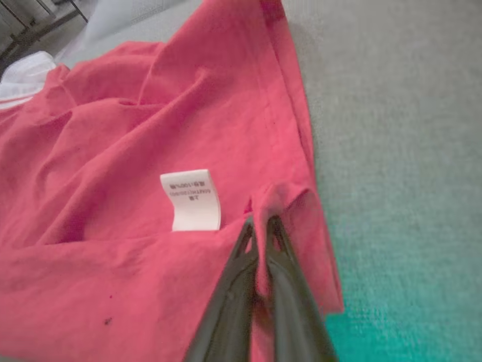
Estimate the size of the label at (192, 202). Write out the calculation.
Actual size ~ 3.0 cm
Edges: (185, 171), (199, 230)
Size in the image = sqrt((199 - 185)**2 + (230 - 171)**2) = 61 px
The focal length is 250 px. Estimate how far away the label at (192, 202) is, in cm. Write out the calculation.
Depth = focal length * actual size / size in the image = 250 * 3.0 / 61 = 12.3 cm
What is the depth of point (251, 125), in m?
0.142
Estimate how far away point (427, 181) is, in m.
0.108
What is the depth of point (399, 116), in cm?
12.3
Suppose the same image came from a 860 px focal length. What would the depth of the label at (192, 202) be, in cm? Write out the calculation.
Depth = focal length * actual size / size in the image = 860 * 3.0 / 61 = 42.3 cm
